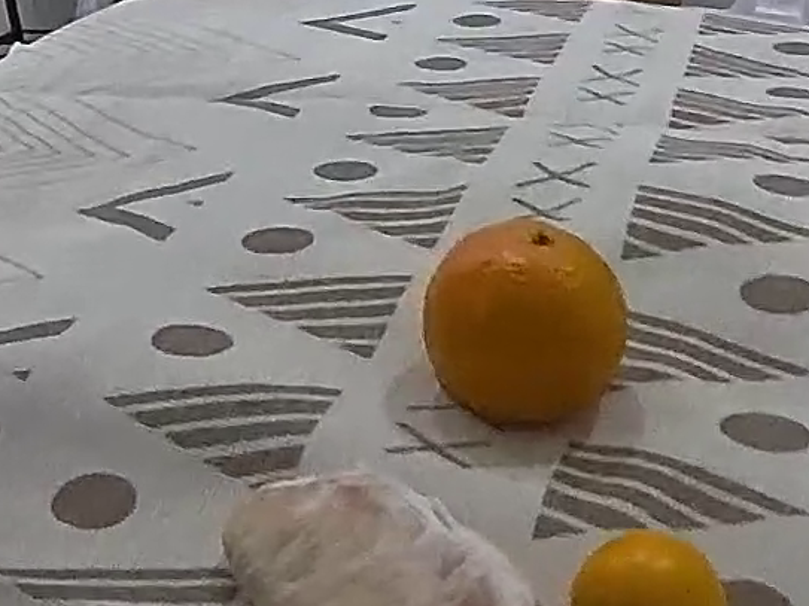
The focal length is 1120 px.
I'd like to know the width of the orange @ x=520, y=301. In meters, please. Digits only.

0.040

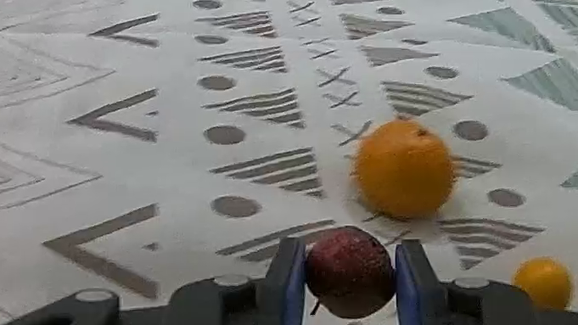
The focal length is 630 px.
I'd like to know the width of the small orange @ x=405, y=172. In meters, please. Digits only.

0.041

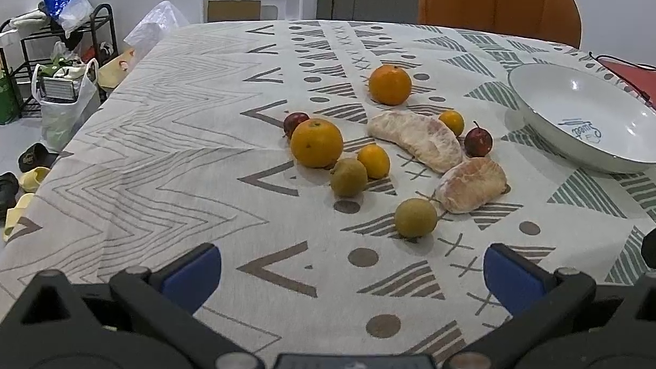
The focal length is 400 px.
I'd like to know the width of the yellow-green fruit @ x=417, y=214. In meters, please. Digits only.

0.028

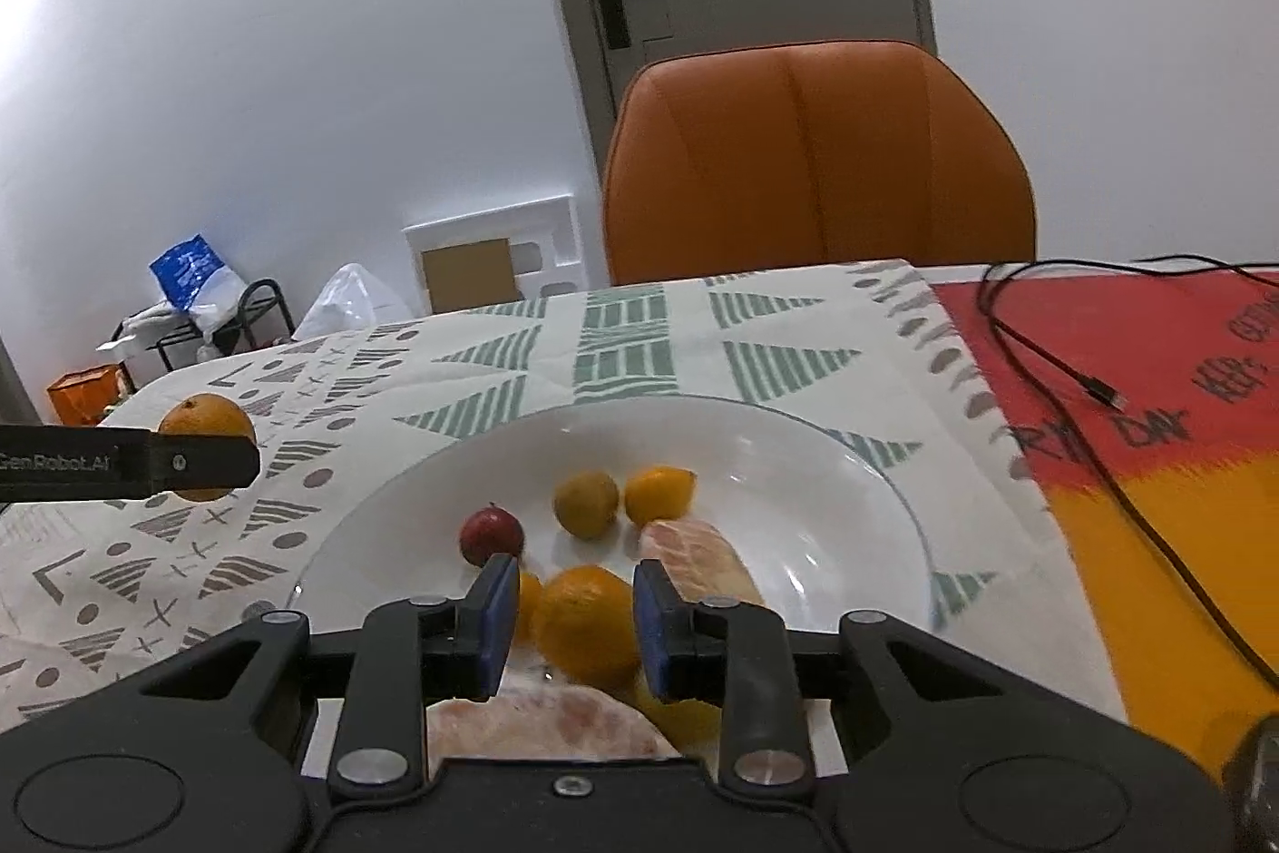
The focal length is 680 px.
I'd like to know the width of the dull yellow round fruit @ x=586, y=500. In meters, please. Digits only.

0.025

